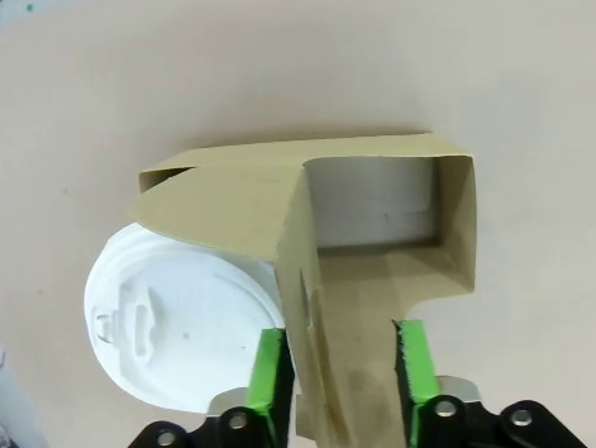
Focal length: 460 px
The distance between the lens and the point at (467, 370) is 36.2 cm.
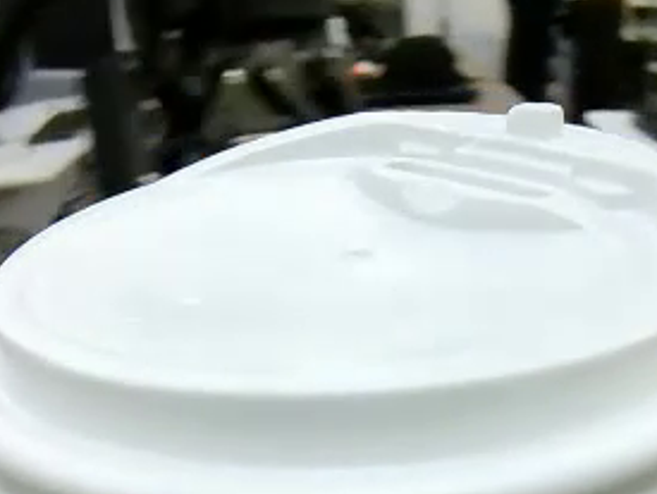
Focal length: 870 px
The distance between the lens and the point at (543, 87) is 448.8 cm.
